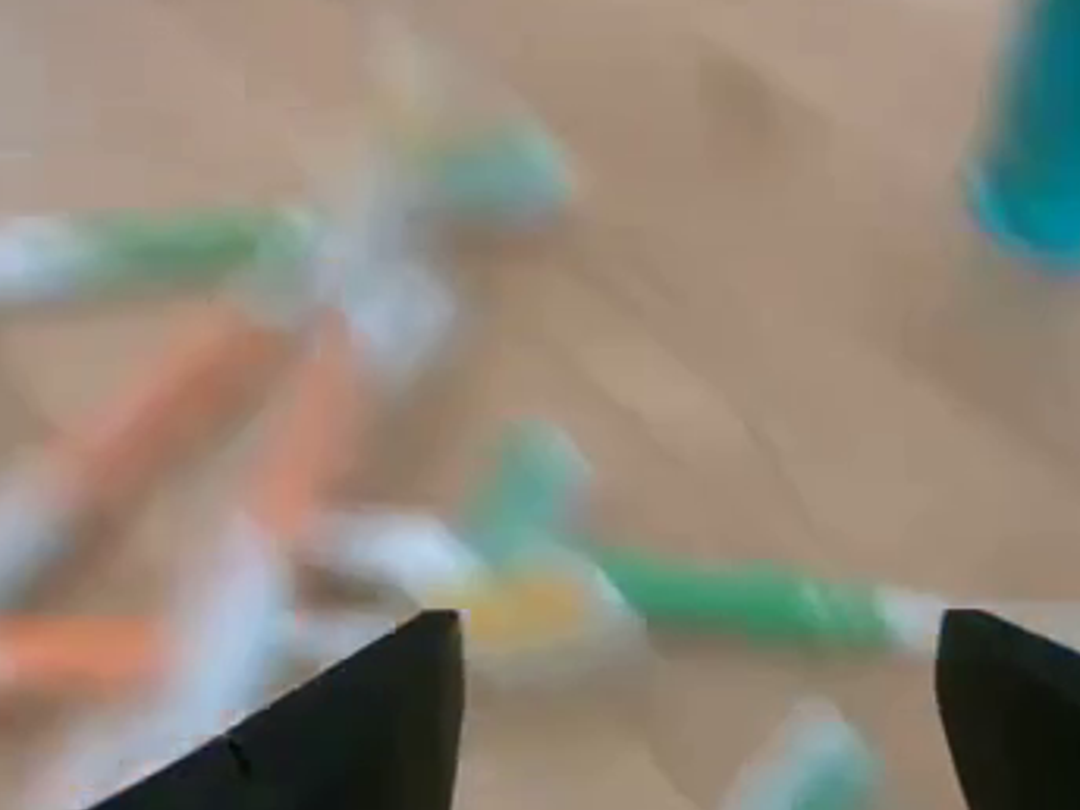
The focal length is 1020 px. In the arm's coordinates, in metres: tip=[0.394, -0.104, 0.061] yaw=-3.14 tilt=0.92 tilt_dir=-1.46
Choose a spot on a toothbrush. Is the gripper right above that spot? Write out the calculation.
Toothbrush: pixel (802, 799)
Where the gripper would land: (724, 807)
Offset right in the image ~ 0.012 m
Offset up in the image ~ -0.002 m
Image right, in the arm's axes = (cos(yaw), sin(yaw)) = (cos(-3.14), sin(-3.14)) = (-1.000, -0.002)
Image up, in the arm's axes = (-sin(yaw), cos(yaw)) = (0.002, -1.000)
Move = offset right * image right + offset up * image up = 0.012 * (-1.000, -0.002) + (-0.002) * (0.002, -1.000) = (-0.012, 0.002) m
Goal = tip + move = (0.394, -0.104) + (-0.012, 0.002) = (0.382, -0.102) m
Length of the move = sqrt((-0.012)**2 + 0.002**2) = 0.012 m
Lined up (within 0.02 m)? 0.012 < 0.02, so yes
